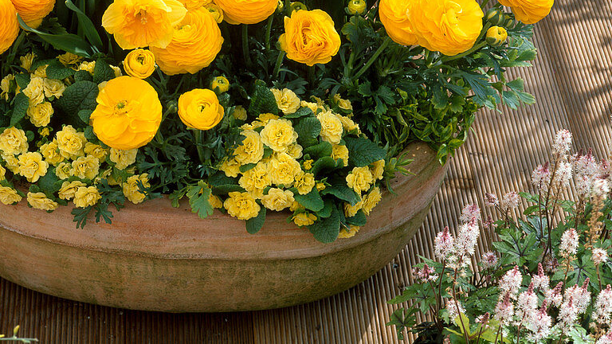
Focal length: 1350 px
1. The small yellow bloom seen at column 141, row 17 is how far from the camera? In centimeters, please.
120 cm
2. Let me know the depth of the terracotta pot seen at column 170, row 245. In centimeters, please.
136 cm
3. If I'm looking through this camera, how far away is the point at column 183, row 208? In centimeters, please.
135 cm
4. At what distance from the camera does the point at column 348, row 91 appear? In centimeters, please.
140 cm
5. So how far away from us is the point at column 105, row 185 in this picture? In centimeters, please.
134 cm
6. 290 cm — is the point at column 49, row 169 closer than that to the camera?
yes
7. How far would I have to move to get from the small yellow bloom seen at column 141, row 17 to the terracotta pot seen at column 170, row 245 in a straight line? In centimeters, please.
28 cm
